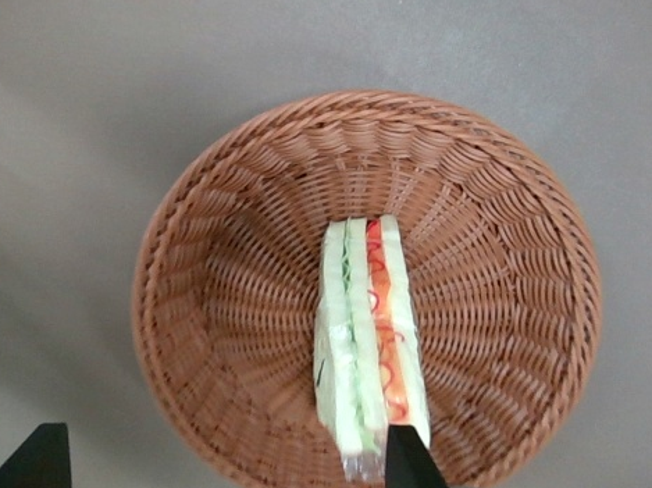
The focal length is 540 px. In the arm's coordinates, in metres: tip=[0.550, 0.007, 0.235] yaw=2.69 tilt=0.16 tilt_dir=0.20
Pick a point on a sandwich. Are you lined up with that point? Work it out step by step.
Sandwich: pixel (369, 338)
Going straight down, the gripper lands at: (293, 252)
Error right in the picture ≈ 0.050 m
Error up in the picture ≈ -0.030 m
Picture right, in the arm's axes = (cos(yaw), sin(yaw)) = (cos(2.69), sin(2.69)) = (-0.900, 0.436)
Picture up, in the arm's axes = (-sin(yaw), cos(yaw)) = (-0.436, -0.900)
Move = error right × picture right + error up × picture up = 0.050 × (-0.900, 0.436) + (-0.030) × (-0.436, -0.900) = (-0.032, 0.049) m
Goal = tip + move = (0.550, 0.007) + (-0.032, 0.049) = (0.518, 0.056) m
Distance to move = √((-0.032)² + 0.049²) = 0.059 m
Lined up (within 0.02 m)? 0.059 ≥ 0.02, so no
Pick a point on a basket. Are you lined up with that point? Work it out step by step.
Basket: pixel (228, 269)
Going straight down, the gripper lands at: (293, 252)
Error right in the picture ≈ -0.046 m
Error up in the picture ≈ -0.012 m
Picture right, in the arm's axes = (cos(yaw), sin(yaw)) = (cos(2.69), sin(2.69)) = (-0.900, 0.436)
Picture up, in the arm's axes = (-sin(yaw), cos(yaw)) = (-0.436, -0.900)
Move = error right × picture right + error up × picture up = -0.046 × (-0.900, 0.436) + (-0.012) × (-0.436, -0.900) = (0.047, -0.009) m
Goal = tip + move = (0.550, 0.007) + (0.047, -0.009) = (0.597, -0.002) m
Distance to move = √(0.047² + (-0.009)²) = 0.048 m
Lined up (within 0.02 m)? 0.048 ≥ 0.02, so no
